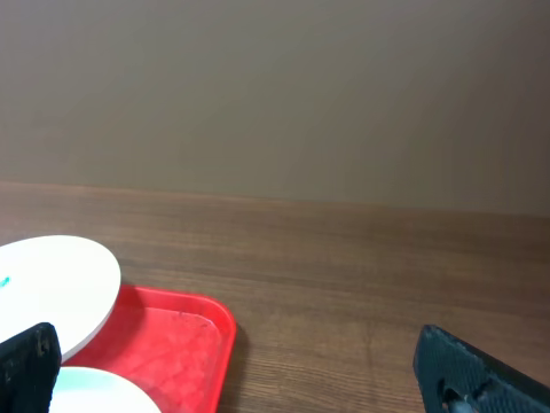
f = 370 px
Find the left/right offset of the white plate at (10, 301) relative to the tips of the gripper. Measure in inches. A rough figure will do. 9 in left
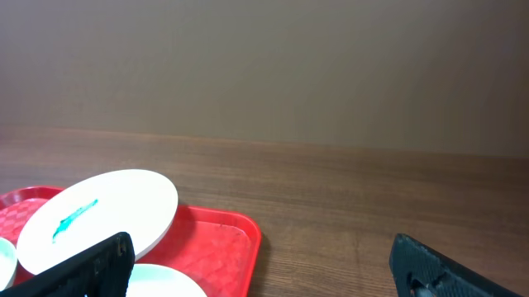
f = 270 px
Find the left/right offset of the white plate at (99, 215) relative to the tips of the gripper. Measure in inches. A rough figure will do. 9 in left
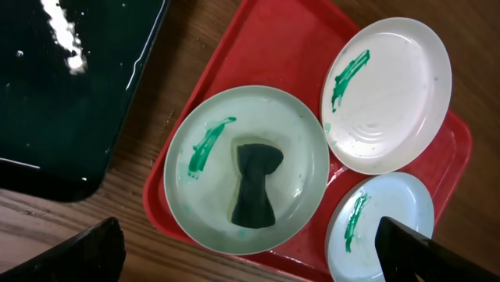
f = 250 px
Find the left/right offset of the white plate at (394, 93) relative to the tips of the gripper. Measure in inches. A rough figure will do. 7 in right
